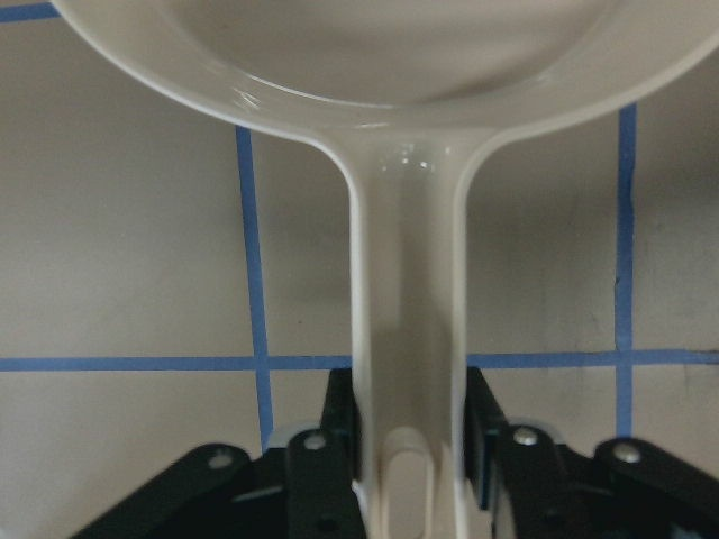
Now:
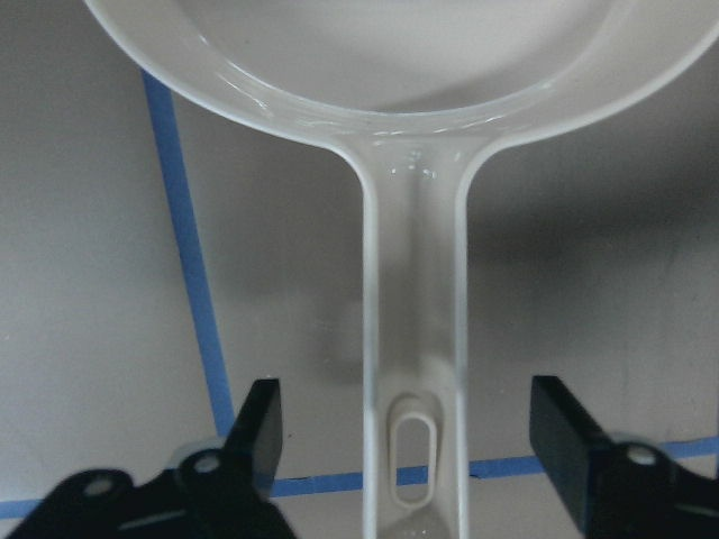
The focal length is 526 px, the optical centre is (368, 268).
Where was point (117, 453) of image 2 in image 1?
[181, 328]
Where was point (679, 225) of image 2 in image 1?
[580, 185]
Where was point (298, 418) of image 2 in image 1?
[306, 311]
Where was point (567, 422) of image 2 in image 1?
on the gripper
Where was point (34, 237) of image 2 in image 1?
[146, 172]
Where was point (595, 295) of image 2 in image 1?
[520, 234]
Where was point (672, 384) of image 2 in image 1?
[578, 306]
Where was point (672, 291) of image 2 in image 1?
[576, 234]
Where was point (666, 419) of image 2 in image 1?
[575, 333]
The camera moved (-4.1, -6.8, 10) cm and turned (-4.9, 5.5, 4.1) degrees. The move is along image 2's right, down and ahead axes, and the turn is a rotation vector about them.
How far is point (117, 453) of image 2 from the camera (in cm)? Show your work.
Match in image 1: (181, 328)
Lens distortion: small
Without the rotation = (181, 328) rotated by (4.9, -5.5, -4.1) degrees = (127, 300)
Disparity in y = 300 - 453 = -153 px
Pixels from centre = 300 - 268 = 32 px
Depth = (focal length * move down - pixels from centre * move ahead) / disparity = (526 * (-6.8) - 32 * 10) / (-153) = (-3576.8 - 320) / (-153) = -3896.8 / (-153) = 25.5 cm
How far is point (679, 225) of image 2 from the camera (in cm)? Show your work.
Match in image 1: (580, 185)
Lens distortion: small
Without the rotation = (580, 185) rotated by (4.9, -5.5, -4.1) degrees = (519, 129)
Disparity in x = 519 - 679 = -160 px
Pixels from centre = 519 - 368 = 151 px
Depth = (focal length * move right - pixels from centre * move ahead) / disparity = (526 * (-4.1) - 151 * 10) / (-160) = (-2156.6 - 1510) / (-160) = -3666.6 / (-160) = 22.9 cm
